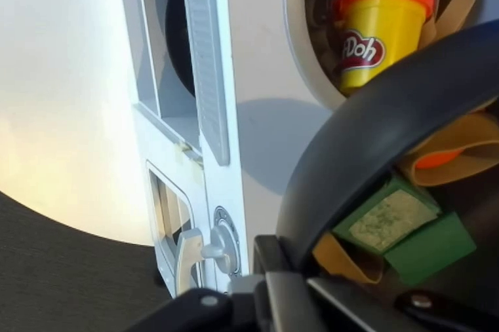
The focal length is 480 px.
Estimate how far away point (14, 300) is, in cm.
155.9
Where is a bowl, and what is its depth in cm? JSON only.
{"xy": [379, 116], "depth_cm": 12.7}
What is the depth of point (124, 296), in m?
1.678
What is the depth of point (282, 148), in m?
0.273
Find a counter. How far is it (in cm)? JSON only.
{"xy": [269, 62], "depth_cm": 25.1}
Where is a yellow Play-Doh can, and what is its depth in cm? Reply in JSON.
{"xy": [383, 35], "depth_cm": 26.2}
